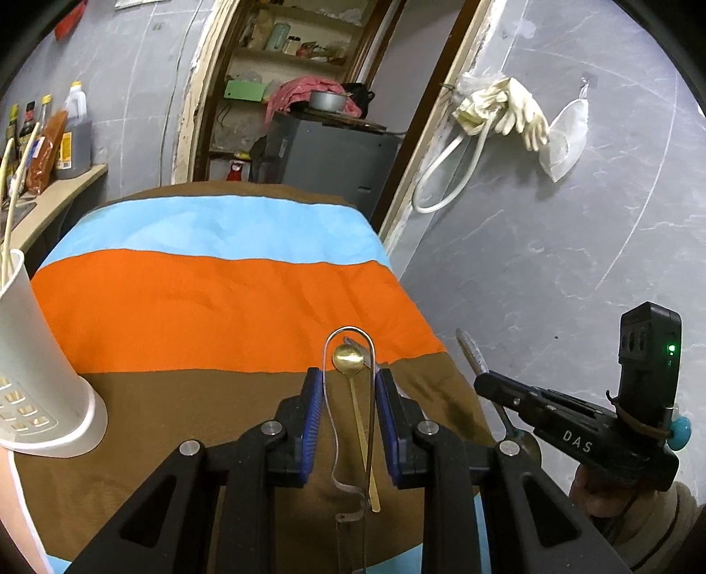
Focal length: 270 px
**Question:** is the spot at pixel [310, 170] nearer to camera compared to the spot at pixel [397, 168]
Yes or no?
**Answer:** No

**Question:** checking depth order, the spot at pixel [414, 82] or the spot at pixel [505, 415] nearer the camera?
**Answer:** The spot at pixel [505, 415]

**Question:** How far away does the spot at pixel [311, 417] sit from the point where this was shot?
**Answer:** ~8.8 cm

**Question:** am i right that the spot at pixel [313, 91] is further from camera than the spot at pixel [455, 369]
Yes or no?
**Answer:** Yes

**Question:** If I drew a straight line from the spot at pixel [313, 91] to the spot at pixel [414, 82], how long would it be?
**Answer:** ~50.3 cm

